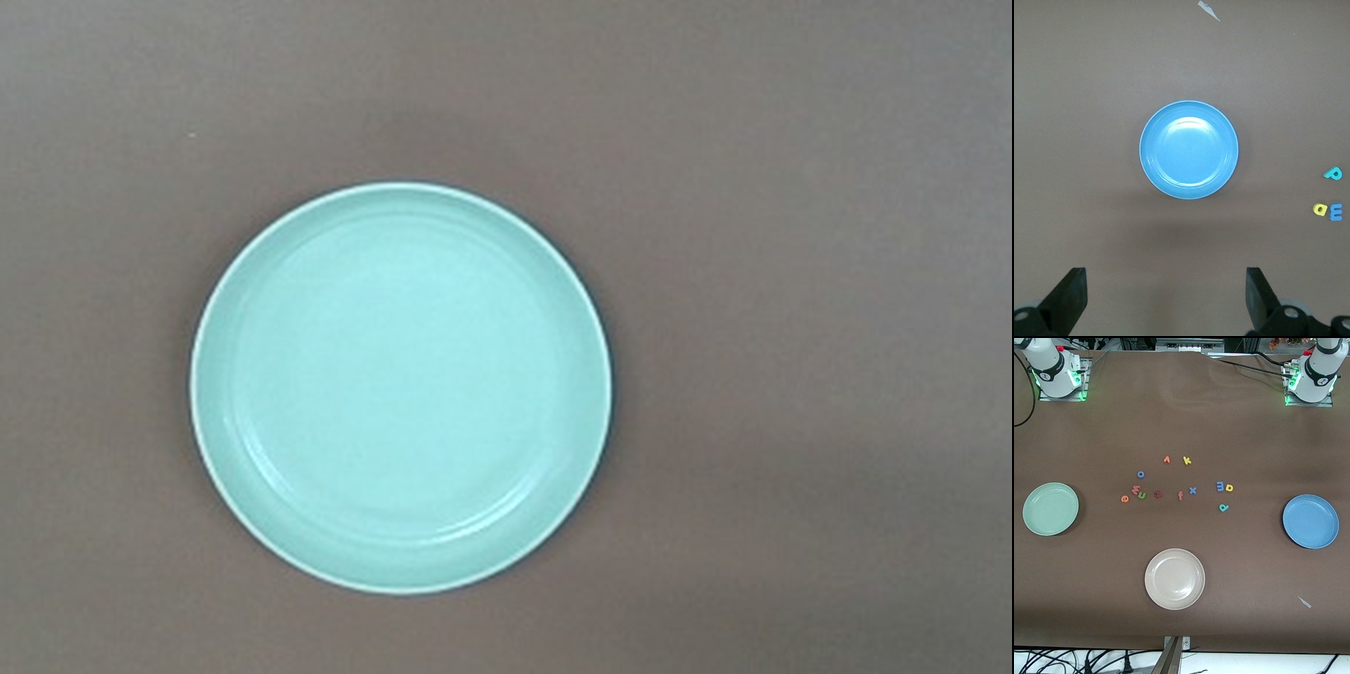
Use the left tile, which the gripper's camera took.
Give me the width of the green plate at [400, 388], please. Report lengths in inches. Tell me briefly.
7.9 inches, roughly.
